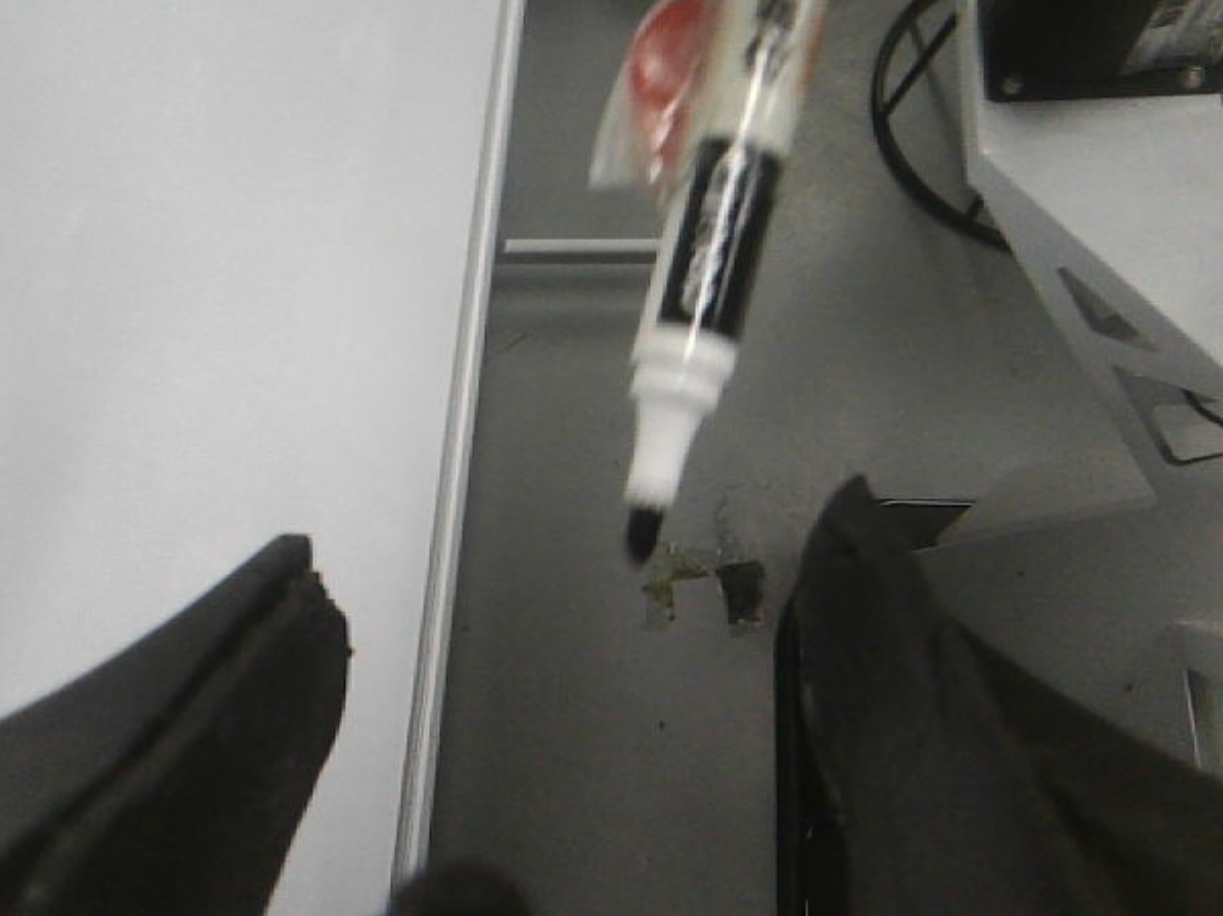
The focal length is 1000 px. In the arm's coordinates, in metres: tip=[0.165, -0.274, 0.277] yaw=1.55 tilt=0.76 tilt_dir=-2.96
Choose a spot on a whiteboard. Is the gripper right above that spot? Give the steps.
Whiteboard: at (203, 148)
Spot straight below the gripper: (711, 787)
Gap right in the picture ~ -0.183 m
Gap up in the picture ~ 0.223 m
Picture right, in the arm's axes = (cos(yaw), sin(yaw)) = (cos(1.55), sin(1.55)) = (0.021, 1.000)
Picture up, in the arm's axes = (-sin(yaw), cos(yaw)) = (-1.000, 0.021)
Move = gap right * picture right + gap up * picture up = -0.183 * (0.021, 1.000) + 0.223 * (-1.000, 0.021) = (-0.227, -0.178) m
Target = tip + move = (0.165, -0.274) + (-0.227, -0.178) = (-0.062, -0.452) m
Length of the move = sqrt((-0.227)**2 + (-0.178)**2) = 0.288 m
Lined up (within 0.02 m)? 0.288 >= 0.02, so no
